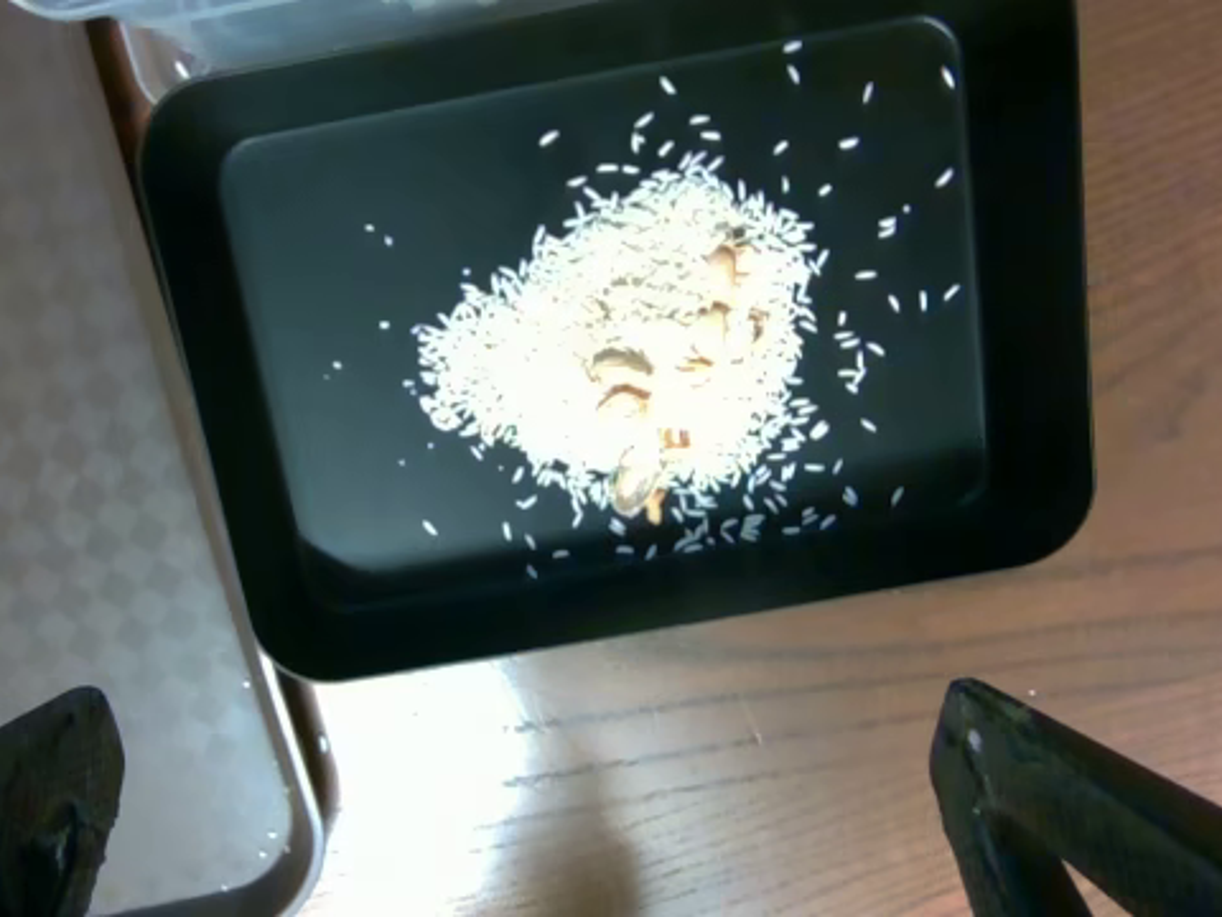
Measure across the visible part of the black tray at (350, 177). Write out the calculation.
Physical size ≈ 28.0 cm
Edges: (194, 390), (1079, 238)
Size in pixels = √((1079 - 194)² + (390 - 238)²) = 898 px
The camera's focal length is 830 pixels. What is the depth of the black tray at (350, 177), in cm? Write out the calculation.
Depth = focal length × physical size / size in pixels = 830 × 28.0 / 898 = 25.9 cm
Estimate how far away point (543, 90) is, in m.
0.271
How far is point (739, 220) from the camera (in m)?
0.279
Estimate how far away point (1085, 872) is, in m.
0.068
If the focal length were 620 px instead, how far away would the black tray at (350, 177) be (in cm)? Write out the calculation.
Depth = focal length × physical size / size in pixels = 620 × 28.0 / 898 = 19.3 cm
